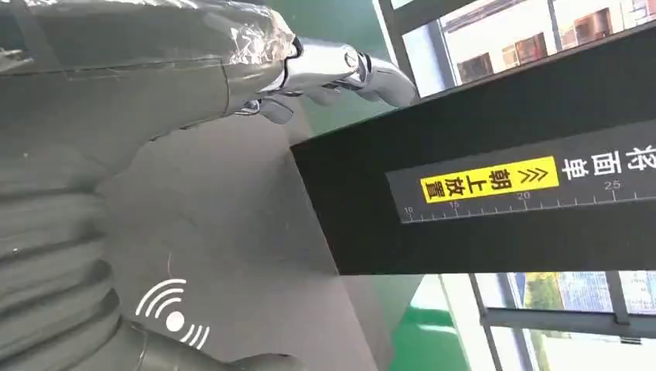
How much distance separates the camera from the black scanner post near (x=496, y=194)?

258 mm

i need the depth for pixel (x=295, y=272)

328 mm

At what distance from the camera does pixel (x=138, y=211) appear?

221 mm

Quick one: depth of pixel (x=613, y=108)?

203 mm

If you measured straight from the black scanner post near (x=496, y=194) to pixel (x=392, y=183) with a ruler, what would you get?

86 mm

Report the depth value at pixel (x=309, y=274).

342 mm

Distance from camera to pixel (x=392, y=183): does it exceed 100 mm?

yes

